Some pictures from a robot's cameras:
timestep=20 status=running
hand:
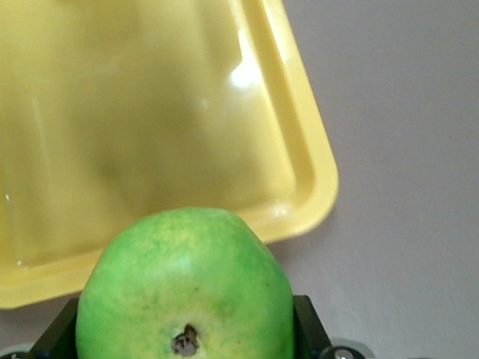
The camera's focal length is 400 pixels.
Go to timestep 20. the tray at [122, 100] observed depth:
30.3 cm.
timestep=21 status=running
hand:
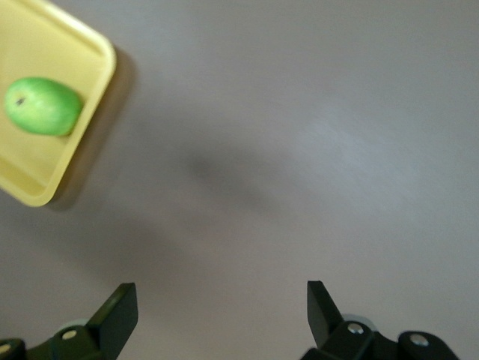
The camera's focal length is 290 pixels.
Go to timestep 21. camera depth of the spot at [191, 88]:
39.0 cm.
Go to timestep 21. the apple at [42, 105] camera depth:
35.5 cm.
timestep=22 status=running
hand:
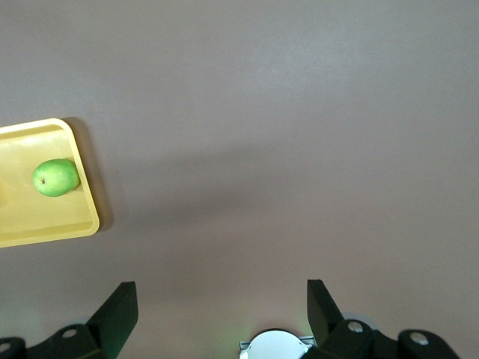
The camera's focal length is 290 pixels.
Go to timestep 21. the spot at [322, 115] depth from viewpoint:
36.5 cm.
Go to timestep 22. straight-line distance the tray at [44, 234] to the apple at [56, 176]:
17.5 cm.
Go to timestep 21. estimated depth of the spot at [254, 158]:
38.5 cm.
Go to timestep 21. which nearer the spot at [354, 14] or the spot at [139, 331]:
The spot at [354, 14].
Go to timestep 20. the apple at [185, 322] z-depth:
11.5 cm.
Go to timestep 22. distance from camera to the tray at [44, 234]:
65.8 cm.
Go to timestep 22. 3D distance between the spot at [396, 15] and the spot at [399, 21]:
1.3 cm.
